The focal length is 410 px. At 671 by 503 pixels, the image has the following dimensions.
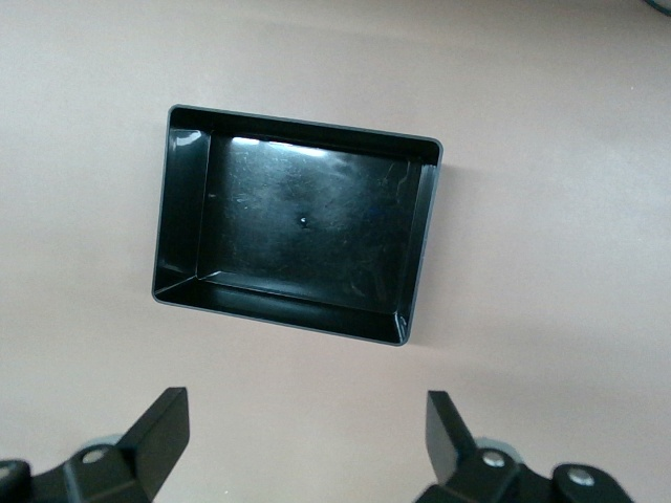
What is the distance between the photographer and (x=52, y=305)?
63.8 centimetres

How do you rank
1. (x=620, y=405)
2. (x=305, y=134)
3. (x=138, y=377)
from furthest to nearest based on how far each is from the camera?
(x=138, y=377), (x=620, y=405), (x=305, y=134)

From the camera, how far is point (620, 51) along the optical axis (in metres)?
0.512

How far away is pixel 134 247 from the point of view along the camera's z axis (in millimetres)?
613

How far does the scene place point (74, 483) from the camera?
0.096 meters

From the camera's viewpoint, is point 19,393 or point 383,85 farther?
point 19,393

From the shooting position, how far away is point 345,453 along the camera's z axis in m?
0.612

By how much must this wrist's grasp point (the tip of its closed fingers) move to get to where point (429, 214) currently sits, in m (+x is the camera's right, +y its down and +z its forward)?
(0.121, -0.107, 0.326)

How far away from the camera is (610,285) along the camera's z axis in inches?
21.43

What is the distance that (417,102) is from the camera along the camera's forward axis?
54.6 cm

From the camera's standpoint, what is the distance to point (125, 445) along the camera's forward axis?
11.3 cm

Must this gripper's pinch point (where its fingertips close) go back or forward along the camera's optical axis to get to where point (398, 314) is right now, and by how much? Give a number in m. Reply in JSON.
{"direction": "forward", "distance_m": 0.406}

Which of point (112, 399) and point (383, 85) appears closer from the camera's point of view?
point (383, 85)

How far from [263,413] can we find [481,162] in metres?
0.485

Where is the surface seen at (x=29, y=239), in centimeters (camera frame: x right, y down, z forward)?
(-48.3, -2.1, 62.9)

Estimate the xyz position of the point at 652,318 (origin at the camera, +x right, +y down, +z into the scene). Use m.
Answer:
(0.425, 0.088, 0.543)

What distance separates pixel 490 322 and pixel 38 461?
76.5 centimetres

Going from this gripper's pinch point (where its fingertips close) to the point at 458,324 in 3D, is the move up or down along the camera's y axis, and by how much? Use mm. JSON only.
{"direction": "down", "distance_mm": 41}

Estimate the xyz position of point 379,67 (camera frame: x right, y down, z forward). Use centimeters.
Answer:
(5.5, -25.1, 54.6)

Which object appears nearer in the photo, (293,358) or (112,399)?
(293,358)

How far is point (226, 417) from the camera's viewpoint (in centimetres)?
62.6

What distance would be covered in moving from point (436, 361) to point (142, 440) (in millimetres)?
517

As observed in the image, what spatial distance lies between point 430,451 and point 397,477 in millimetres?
542

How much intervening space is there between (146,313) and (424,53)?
552 millimetres

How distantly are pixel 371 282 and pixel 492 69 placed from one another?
32.7 cm

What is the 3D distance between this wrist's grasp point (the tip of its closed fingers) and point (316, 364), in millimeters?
451

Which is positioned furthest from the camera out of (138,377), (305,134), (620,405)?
(138,377)
